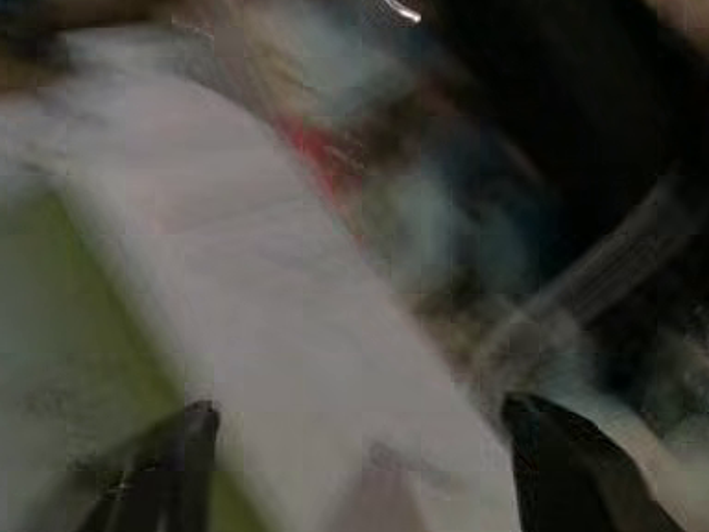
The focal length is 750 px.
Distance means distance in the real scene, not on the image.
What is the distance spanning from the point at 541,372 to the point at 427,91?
0.106 meters

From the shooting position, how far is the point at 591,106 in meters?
0.240

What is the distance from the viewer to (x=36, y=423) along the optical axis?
12.1cm

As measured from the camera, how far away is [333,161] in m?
0.234

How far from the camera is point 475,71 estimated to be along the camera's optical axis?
0.258 meters

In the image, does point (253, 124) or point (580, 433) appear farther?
point (253, 124)

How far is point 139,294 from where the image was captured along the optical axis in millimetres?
135

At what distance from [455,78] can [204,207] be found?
142 mm

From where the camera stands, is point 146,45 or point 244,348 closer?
point 244,348

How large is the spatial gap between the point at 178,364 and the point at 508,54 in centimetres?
16.2

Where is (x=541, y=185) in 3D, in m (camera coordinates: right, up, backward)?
(0.064, 0.027, -0.265)

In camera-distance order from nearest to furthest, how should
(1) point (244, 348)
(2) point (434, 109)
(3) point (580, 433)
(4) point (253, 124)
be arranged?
(3) point (580, 433)
(1) point (244, 348)
(4) point (253, 124)
(2) point (434, 109)

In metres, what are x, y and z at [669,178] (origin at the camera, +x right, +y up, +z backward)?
(0.097, 0.027, -0.243)

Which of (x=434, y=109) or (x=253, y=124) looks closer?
(x=253, y=124)

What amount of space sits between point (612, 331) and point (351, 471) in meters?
0.130

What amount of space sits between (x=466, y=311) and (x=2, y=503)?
0.164 metres

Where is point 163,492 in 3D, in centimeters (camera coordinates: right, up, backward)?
(-2.1, -2.5, -8.1)

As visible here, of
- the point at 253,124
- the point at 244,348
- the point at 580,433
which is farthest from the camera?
the point at 253,124

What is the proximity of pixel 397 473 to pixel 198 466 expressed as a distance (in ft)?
0.163

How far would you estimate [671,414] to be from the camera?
0.730 ft

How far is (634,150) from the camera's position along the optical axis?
0.790ft

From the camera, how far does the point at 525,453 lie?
0.345 feet

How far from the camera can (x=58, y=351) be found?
0.423 feet
